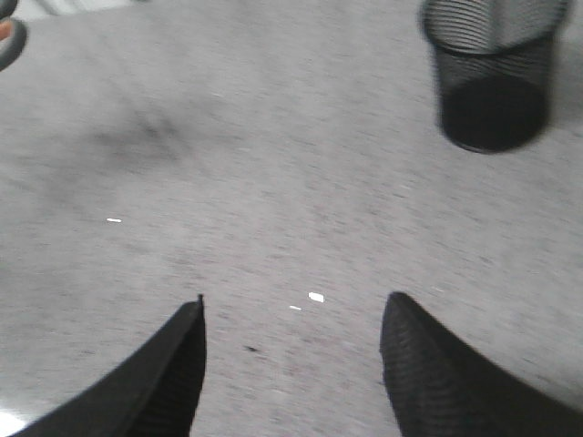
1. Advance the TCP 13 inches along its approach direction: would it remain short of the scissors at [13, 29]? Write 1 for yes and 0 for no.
0
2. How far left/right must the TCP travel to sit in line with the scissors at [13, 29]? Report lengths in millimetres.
left 193 millimetres
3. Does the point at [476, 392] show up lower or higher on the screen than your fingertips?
lower
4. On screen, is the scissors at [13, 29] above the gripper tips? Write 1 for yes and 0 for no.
1
